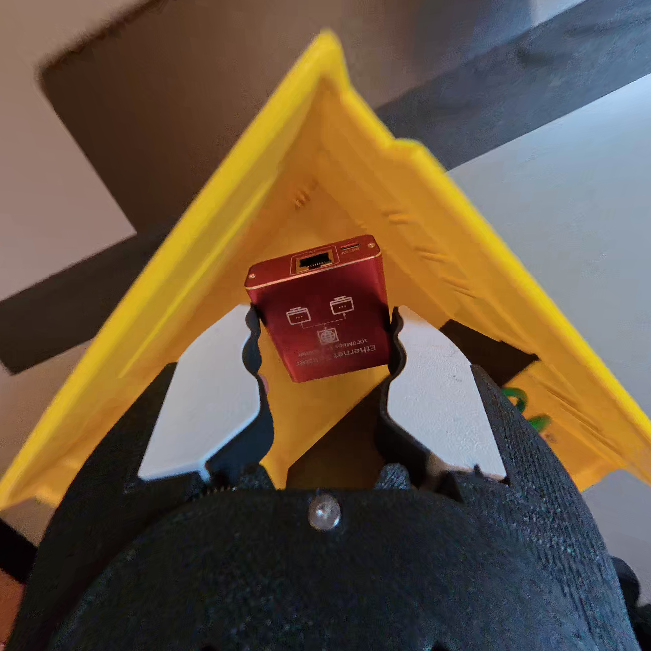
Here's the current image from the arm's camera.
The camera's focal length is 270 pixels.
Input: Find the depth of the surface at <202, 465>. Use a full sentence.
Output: The distance from the camera to the surface at <202, 465> comes out to 2.4 inches.
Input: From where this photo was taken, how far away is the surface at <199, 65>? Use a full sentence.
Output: The distance between the lens and the surface at <199, 65> is 5.8 inches.
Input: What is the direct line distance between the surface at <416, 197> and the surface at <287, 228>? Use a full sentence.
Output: Between the surface at <416, 197> and the surface at <287, 228>, the distance is 4.0 inches.
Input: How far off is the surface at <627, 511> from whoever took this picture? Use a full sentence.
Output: In camera coordinates, the surface at <627, 511> has a depth of 11.1 inches.
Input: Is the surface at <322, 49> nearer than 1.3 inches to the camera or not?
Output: no
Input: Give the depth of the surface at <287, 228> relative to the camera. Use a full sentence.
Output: From the lens, the surface at <287, 228> is about 6.9 inches away.
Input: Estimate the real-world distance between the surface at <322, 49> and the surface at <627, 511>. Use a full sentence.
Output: The surface at <627, 511> lies at a distance from the surface at <322, 49> of about 18.1 inches.
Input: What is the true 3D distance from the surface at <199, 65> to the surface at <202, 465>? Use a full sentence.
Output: The Euclidean distance from the surface at <199, 65> to the surface at <202, 465> measures 7.8 inches.
